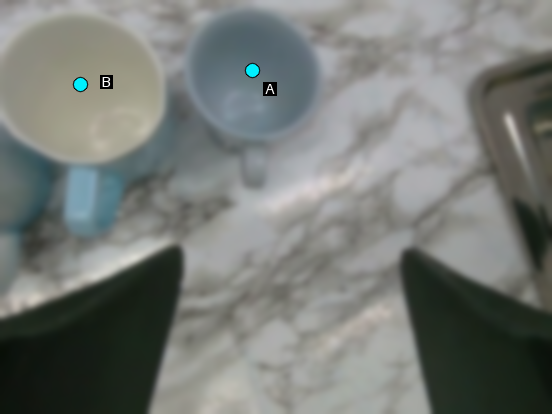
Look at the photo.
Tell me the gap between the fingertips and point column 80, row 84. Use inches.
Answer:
7.3
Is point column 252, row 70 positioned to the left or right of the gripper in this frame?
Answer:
left
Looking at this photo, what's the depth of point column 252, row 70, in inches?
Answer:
10.9
